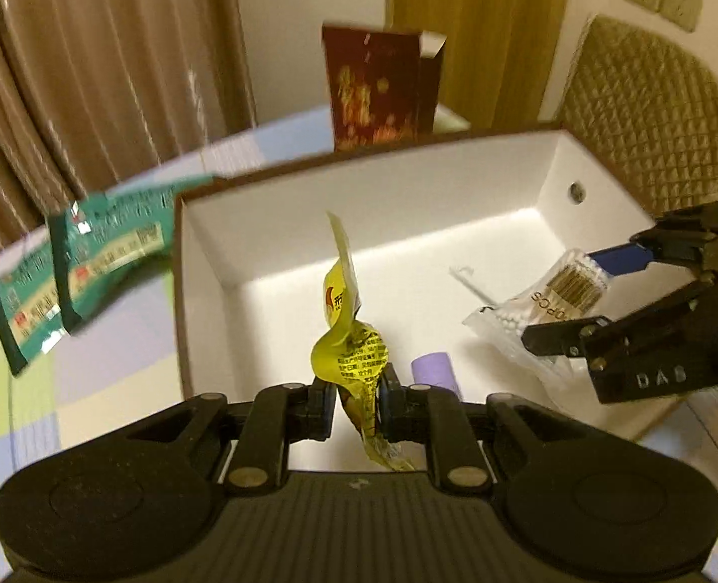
the surface at <268, 149> distance from viewpoint:
44 cm
depth gap the surface at <377, 124> vs the surface at <465, 182>:
7 cm
the surface at <188, 271> camera range:
21 cm
the surface at <515, 342> range from camera:
20 cm
